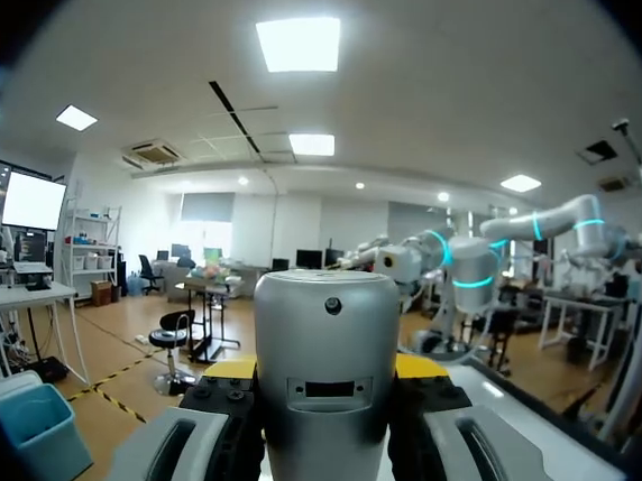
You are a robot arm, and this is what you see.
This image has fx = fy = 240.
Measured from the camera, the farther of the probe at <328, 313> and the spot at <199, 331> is the spot at <199, 331>.
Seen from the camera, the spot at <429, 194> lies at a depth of 4.42 m.
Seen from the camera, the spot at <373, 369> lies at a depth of 0.07 m.
